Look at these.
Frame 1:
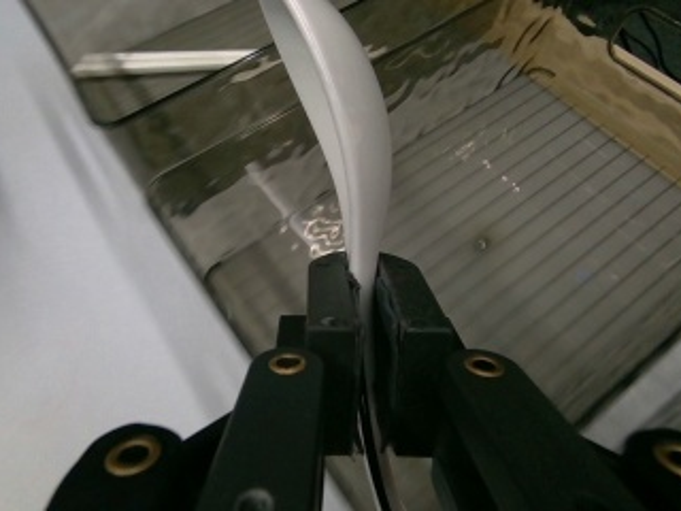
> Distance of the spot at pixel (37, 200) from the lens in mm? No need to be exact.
263 mm
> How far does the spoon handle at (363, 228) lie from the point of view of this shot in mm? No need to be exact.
94 mm
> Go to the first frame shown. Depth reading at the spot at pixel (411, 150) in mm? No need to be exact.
277 mm
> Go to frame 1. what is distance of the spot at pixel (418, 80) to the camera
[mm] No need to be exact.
300 mm
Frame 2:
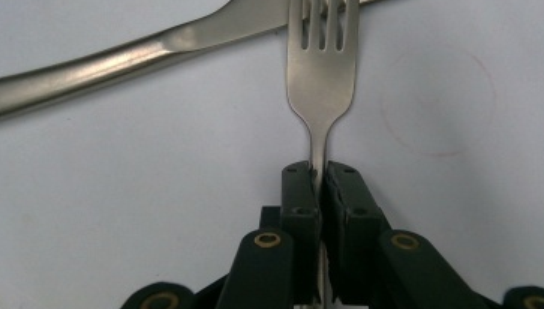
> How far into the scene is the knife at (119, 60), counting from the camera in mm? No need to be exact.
116 mm
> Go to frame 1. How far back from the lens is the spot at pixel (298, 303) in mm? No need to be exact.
231 mm
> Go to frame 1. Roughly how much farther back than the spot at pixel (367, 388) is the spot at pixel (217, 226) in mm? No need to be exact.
164 mm
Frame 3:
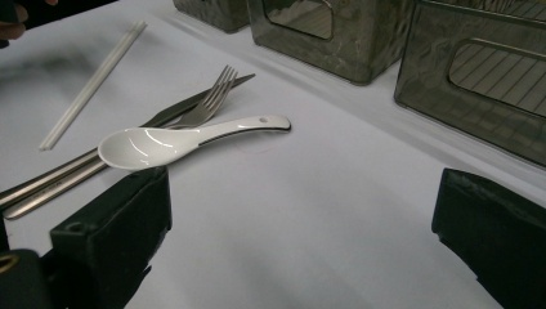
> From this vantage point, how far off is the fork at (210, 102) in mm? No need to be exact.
247 mm
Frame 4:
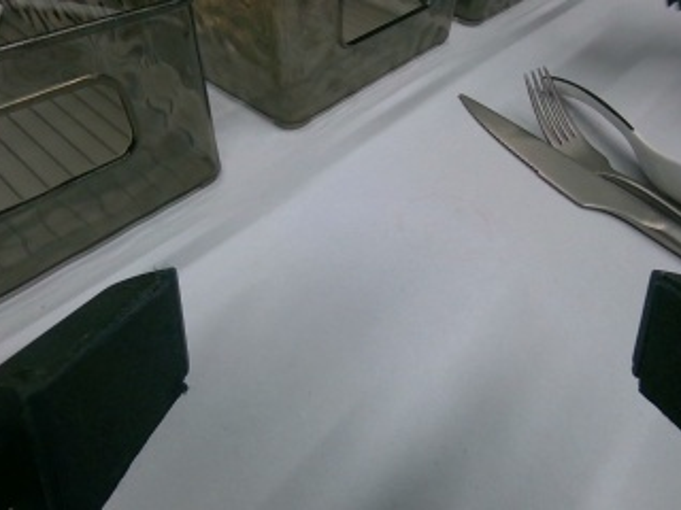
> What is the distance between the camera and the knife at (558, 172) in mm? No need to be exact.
219 mm
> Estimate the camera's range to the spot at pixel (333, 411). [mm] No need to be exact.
147 mm
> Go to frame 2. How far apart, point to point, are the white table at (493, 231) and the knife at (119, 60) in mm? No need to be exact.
141 mm
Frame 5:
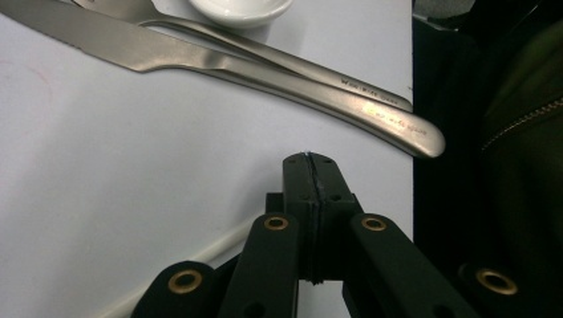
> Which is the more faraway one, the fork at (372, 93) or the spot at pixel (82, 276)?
The fork at (372, 93)
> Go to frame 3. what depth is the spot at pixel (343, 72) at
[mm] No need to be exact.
244 mm
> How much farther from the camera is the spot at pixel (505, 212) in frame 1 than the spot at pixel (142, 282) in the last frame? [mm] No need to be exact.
160 mm
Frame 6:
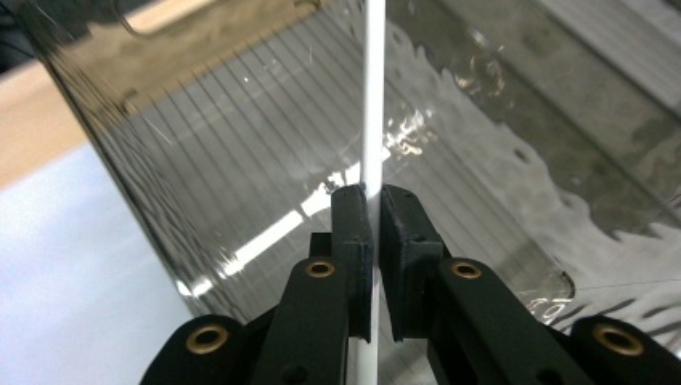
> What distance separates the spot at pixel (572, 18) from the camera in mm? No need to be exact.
249 mm
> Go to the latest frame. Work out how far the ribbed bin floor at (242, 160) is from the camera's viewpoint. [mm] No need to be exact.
207 mm
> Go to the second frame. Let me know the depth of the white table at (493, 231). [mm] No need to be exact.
105 mm
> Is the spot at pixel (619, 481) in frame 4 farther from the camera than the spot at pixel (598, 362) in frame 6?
Yes
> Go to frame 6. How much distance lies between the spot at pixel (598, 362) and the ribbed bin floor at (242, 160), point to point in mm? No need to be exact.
188 mm
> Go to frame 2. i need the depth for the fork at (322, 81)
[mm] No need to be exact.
112 mm
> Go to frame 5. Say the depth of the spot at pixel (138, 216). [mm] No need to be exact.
104 mm
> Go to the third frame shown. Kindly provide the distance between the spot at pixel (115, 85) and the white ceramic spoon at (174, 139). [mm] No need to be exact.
148 mm
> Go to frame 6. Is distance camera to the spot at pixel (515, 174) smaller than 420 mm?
Yes
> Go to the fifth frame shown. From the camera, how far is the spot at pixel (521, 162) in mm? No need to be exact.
146 mm
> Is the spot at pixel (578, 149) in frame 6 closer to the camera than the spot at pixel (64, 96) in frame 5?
No
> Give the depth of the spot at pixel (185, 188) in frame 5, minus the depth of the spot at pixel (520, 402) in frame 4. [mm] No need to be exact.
-38 mm
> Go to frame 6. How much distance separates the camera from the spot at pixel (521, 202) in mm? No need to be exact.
205 mm
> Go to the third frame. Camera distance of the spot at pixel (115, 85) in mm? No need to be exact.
296 mm
